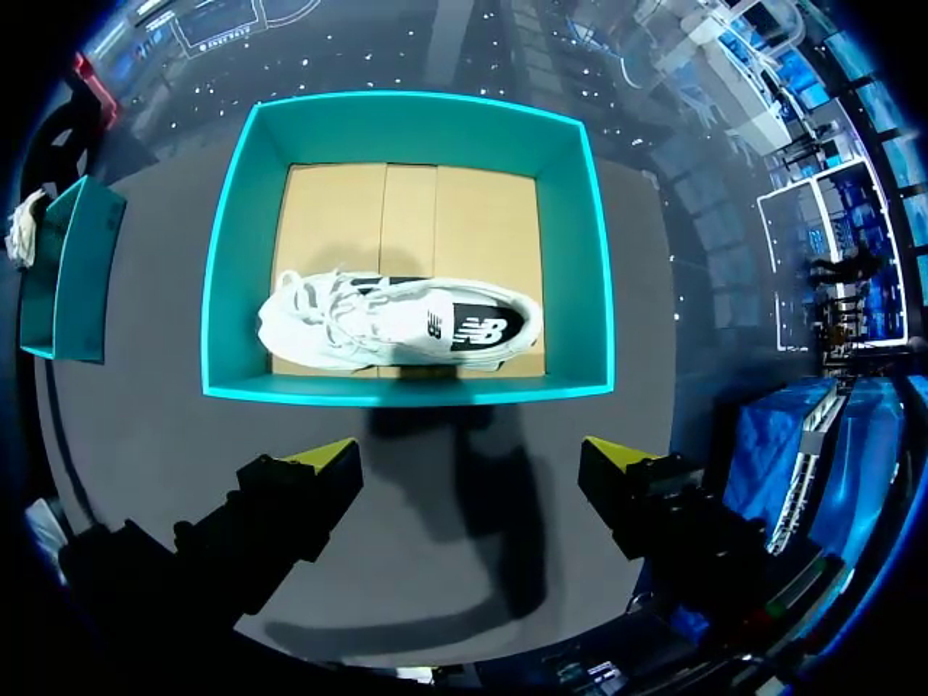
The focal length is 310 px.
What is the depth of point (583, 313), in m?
0.309
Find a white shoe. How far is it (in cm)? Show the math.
Pixel: (398, 324)
Endpoints: (397, 364), (402, 277)
Span in pixels = sqrt((402 - 397)**2 + (364 - 277)**2) = 87 px
Physical span ~ 7.9 cm
Distance = focal length * physical span / span in pixels = 310 * 7.9 / 87 = 28.1 cm
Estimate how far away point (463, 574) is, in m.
0.358
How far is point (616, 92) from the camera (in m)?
0.503
